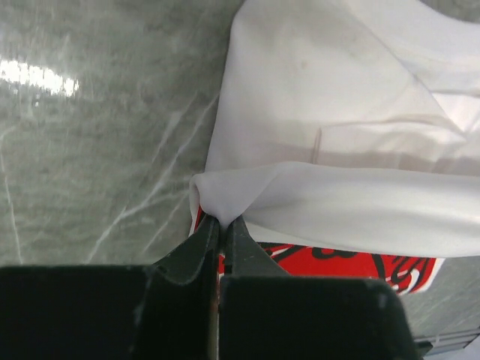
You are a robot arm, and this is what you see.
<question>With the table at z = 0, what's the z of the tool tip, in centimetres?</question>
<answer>4.7</answer>
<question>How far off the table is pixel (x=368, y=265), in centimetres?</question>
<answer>4.0</answer>
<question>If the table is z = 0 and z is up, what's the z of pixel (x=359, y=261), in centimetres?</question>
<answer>4.0</answer>
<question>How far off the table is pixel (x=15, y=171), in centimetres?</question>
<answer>0.0</answer>
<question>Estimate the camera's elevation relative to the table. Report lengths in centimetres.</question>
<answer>15.5</answer>
